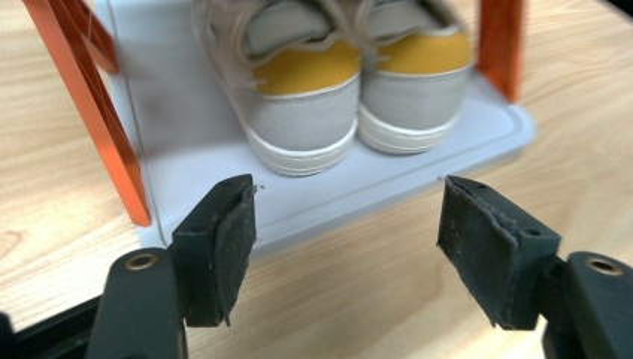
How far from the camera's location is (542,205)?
0.627 ft

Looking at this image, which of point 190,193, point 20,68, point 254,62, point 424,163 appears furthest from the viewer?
point 20,68

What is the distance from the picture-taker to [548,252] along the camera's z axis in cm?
6.9

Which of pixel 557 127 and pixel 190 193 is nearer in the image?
pixel 190 193

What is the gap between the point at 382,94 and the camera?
15.4 cm

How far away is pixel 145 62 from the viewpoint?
209 mm

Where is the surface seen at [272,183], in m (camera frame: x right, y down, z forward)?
(-0.024, 0.002, 0.173)

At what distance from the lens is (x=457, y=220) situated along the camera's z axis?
3.64 inches

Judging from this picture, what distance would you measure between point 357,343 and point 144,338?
0.378 ft

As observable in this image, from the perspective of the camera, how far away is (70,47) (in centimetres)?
11.8

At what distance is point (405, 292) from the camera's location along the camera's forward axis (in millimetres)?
157

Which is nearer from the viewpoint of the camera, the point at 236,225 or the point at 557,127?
the point at 236,225

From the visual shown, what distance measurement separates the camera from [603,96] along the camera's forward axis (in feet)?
0.818

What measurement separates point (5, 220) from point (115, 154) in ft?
0.256

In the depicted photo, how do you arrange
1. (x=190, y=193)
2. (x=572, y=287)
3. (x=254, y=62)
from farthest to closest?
(x=190, y=193) → (x=254, y=62) → (x=572, y=287)

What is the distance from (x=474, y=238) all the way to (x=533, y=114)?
0.196 meters

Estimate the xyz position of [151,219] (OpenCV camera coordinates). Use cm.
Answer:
(-7.8, 1.9, 15.3)

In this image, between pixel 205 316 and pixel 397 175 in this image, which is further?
pixel 397 175

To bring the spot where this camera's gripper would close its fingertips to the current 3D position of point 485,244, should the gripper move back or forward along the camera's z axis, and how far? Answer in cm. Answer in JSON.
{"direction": "back", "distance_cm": 3.3}

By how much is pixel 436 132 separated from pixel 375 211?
53 millimetres

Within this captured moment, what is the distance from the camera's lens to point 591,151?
0.713ft

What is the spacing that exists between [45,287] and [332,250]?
0.430ft

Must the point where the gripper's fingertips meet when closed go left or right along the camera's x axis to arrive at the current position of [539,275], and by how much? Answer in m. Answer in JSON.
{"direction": "right", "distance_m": 0.039}

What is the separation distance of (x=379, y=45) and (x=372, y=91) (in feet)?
0.069

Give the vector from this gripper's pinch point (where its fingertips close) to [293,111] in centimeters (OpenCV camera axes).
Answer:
(-2.0, -3.7, 2.7)

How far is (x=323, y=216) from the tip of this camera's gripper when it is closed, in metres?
0.054

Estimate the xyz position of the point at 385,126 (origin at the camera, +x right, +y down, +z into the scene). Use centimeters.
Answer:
(3.6, -2.7, 16.7)
